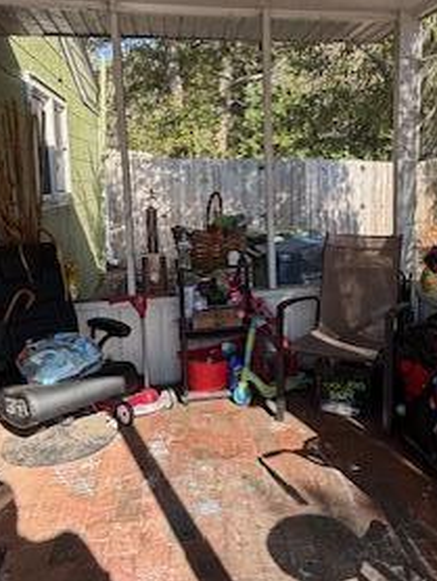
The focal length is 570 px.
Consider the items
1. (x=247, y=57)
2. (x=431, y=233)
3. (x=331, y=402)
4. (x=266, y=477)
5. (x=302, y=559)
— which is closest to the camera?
(x=302, y=559)

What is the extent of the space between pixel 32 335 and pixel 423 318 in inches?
94.2

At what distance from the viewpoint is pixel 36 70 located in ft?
17.6

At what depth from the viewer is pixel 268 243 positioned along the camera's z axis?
4.17 meters

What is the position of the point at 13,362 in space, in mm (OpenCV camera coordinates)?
(-1079, 370, 3268)

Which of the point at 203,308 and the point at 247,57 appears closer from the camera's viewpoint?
the point at 203,308

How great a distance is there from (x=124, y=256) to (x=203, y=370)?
1.15 metres

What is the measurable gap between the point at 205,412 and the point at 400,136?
2.43 meters

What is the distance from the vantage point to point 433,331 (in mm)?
3079

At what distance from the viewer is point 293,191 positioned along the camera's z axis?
5884 millimetres

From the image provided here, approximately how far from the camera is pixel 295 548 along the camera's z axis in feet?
7.26

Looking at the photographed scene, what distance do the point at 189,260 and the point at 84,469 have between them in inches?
60.1

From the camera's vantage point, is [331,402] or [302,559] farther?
[331,402]

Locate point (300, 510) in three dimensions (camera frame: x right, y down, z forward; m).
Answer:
(0.36, 0.93, 2.46)

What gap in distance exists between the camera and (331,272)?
3624 millimetres

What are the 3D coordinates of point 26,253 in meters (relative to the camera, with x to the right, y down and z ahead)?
(-1.09, -0.23, 3.44)

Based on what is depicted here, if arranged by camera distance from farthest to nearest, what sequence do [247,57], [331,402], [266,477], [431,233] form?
1. [247,57]
2. [431,233]
3. [331,402]
4. [266,477]

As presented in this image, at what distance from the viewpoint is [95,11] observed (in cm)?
390

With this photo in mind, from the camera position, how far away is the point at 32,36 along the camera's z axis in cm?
481

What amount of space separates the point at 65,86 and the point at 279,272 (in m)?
3.73

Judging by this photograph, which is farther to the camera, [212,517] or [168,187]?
[168,187]

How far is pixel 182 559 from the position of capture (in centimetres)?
220

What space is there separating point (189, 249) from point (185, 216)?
2.99 m
